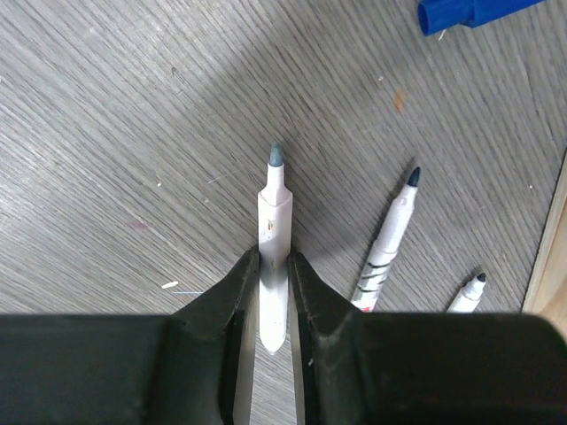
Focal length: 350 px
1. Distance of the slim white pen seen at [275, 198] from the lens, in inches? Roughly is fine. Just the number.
5
